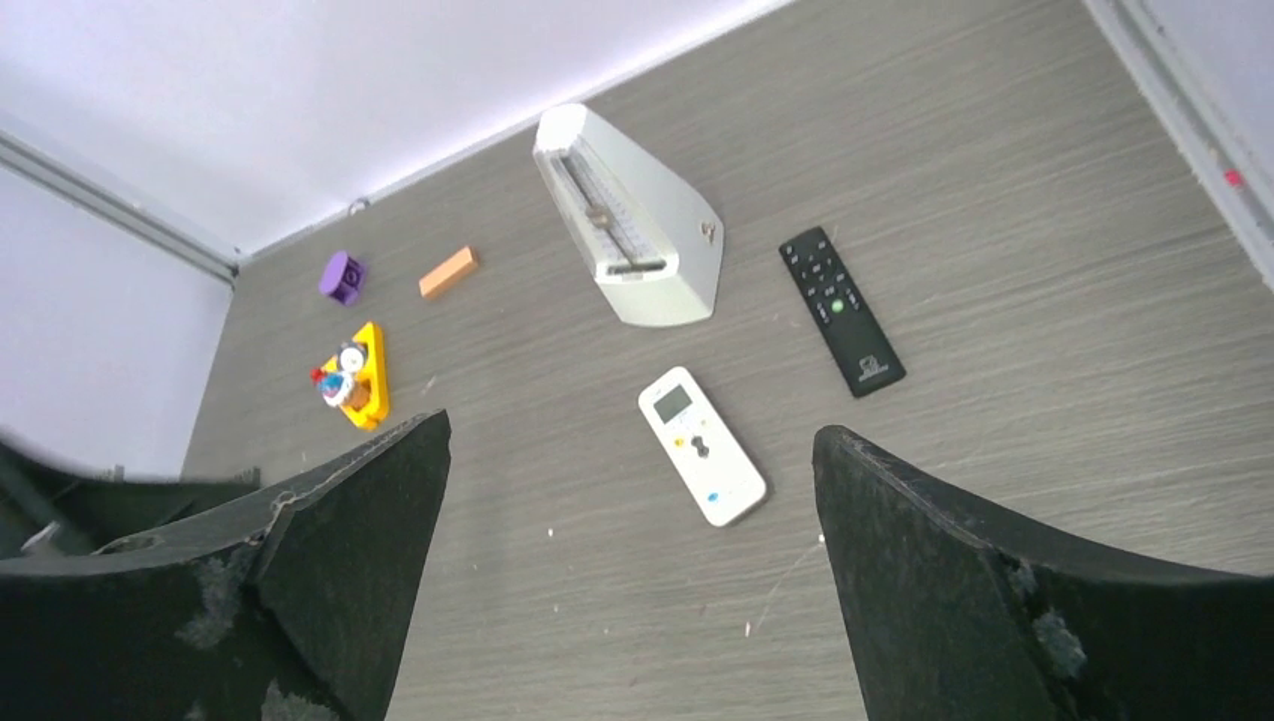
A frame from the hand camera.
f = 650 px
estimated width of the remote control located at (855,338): 0.039 m
